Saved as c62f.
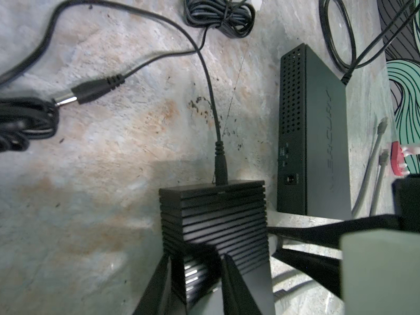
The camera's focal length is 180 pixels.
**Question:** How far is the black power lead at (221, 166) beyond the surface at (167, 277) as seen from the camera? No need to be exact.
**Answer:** 41 mm

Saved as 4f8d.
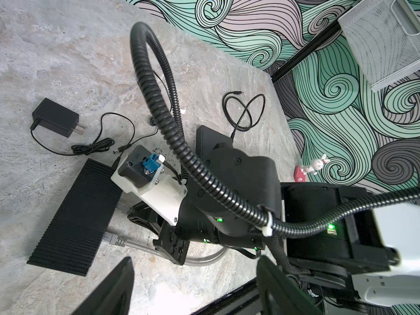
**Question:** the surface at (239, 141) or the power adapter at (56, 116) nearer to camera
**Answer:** the power adapter at (56, 116)

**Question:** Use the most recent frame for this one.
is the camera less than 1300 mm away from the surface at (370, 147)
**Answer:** yes

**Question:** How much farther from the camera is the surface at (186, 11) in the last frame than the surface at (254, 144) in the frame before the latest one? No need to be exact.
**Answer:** 413 mm

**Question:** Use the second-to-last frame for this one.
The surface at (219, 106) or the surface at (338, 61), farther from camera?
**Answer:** the surface at (338, 61)

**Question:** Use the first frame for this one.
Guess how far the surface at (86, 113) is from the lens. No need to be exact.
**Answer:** 87 mm

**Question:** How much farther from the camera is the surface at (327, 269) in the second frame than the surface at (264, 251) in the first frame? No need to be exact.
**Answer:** 36 mm

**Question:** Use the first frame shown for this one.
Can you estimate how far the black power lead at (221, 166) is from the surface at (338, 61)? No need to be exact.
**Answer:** 312 mm

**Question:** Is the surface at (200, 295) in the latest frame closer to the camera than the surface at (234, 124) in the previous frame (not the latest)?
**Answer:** no

